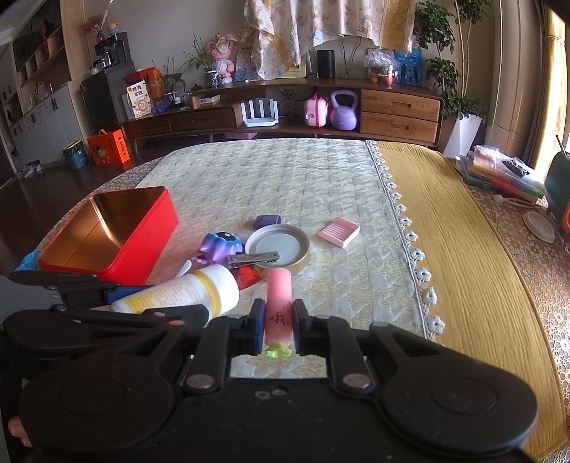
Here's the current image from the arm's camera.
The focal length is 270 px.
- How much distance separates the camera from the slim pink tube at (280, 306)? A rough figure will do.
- 136 millimeters
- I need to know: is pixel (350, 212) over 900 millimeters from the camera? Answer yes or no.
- No
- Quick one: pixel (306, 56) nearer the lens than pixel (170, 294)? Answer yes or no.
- No
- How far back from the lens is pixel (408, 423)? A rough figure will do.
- 39 millimeters
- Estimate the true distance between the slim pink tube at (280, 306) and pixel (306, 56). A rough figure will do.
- 1875 millimeters
